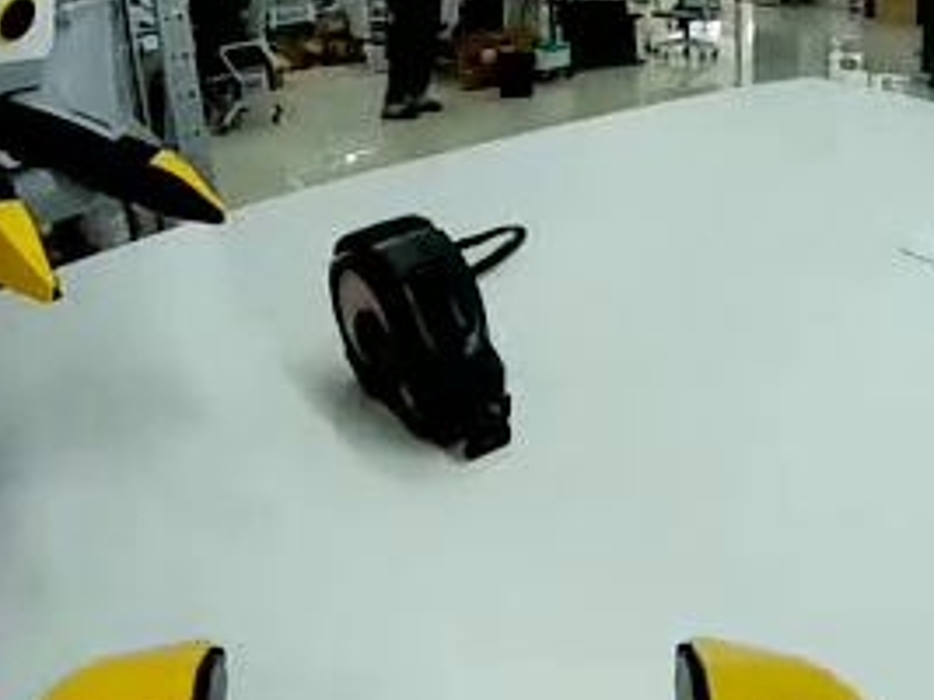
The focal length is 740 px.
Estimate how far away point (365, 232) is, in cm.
32.2
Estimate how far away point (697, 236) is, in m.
0.503
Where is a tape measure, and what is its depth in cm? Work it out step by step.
Position in the image: (428, 330)
Edges: (413, 431), (430, 222)
Span in the image = √((430 − 413)² + (431 − 222)²) = 210 px
Physical span ≈ 9.0 cm
Distance = focal length × physical span ÷ span in the image = 740 × 9.0 ÷ 210 = 31.7 cm
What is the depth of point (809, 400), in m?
0.317
